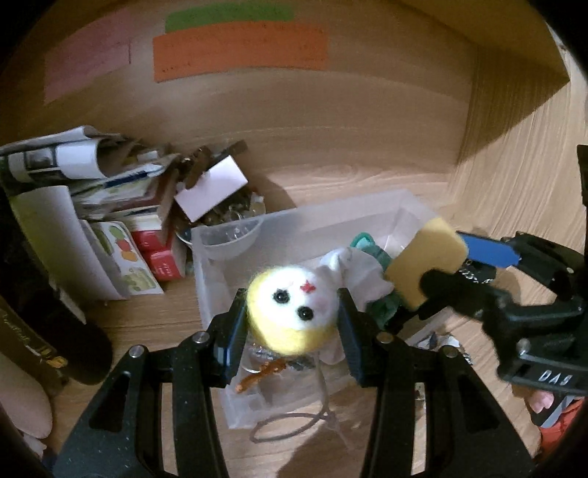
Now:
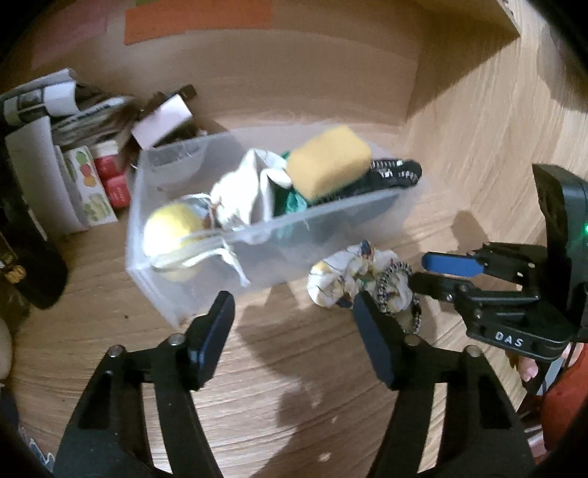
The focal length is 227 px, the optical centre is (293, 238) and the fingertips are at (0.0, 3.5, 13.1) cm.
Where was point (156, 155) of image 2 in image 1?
[210, 232]
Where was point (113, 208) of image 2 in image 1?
[158, 281]
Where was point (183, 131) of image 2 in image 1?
[234, 196]
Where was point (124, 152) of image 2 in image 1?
[167, 222]
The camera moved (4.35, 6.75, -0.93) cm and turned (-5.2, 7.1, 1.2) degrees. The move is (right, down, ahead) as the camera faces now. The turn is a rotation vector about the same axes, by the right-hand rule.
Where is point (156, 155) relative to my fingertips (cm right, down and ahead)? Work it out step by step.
In image 1: (210, 232)
Lens distortion: too large to triangulate
Depth ≈ 19.4 cm
Right of the camera ≈ -14.3 cm
Down from the camera ≈ -8.6 cm
Offset = (right, down, depth) - fingertips = (-14.3, -8.6, 19.4) - (0.0, 3.5, 13.1) = (-14.3, -12.1, 6.3) cm
Is that point where the fingertips would close? no
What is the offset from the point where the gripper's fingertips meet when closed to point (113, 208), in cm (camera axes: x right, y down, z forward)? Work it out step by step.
In image 1: (158, 281)
Lens distortion: too large to triangulate
Depth ≈ 20.9 cm
Right of the camera ≈ -21.8 cm
Down from the camera ≈ -3.6 cm
Offset = (right, down, depth) - fingertips = (-21.8, -3.6, 20.9) - (0.0, 3.5, 13.1) = (-21.8, -7.1, 7.8) cm
Is that point where the fingertips would close? no
